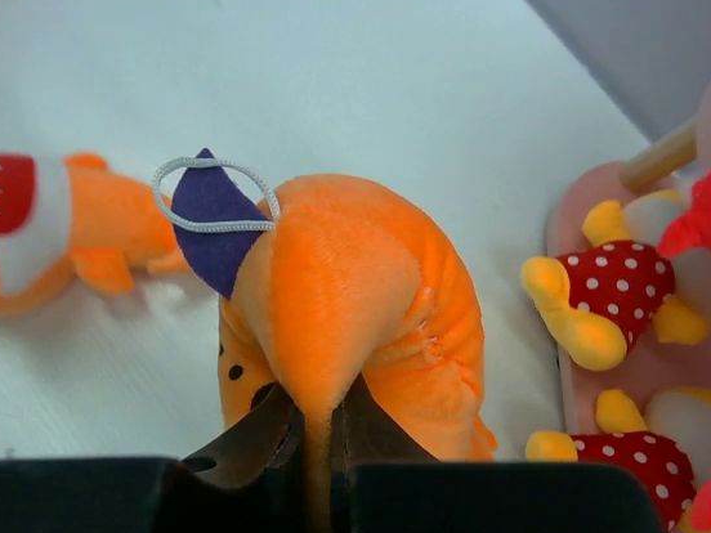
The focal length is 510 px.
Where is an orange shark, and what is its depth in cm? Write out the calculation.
Pixel: (22, 224)
Opposite edges: (57, 160), (57, 291)
Size in pixels = 291 − 160 = 131 px
True size ≈ 8.6 cm
Depth = focal length × true size ÷ size in pixels = 510 × 8.6 ÷ 131 = 33.5 cm
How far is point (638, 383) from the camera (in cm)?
39.8
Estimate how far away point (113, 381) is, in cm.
37.2
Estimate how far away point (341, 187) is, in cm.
13.9
